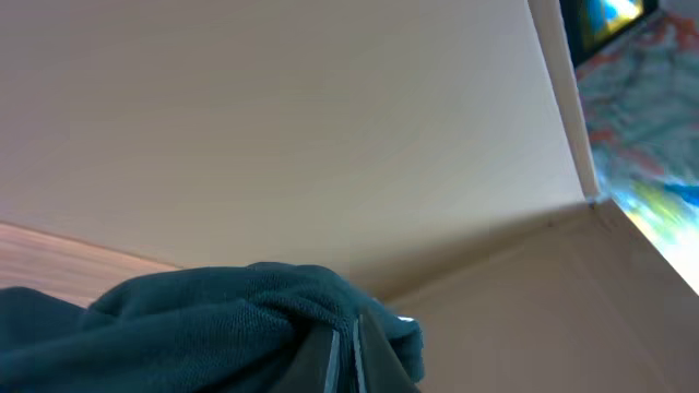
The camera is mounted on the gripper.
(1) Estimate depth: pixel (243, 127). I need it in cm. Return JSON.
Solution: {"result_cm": 49.6}
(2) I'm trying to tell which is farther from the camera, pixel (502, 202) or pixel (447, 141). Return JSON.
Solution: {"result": "pixel (502, 202)"}
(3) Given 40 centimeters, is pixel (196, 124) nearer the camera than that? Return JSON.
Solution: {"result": false}
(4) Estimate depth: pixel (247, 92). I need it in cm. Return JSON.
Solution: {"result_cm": 45.6}
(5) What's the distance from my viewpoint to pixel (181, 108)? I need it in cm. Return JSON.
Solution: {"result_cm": 45.2}
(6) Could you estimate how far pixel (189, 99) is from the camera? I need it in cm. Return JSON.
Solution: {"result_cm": 44.5}
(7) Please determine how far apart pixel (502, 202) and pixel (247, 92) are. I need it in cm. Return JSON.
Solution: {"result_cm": 60.6}
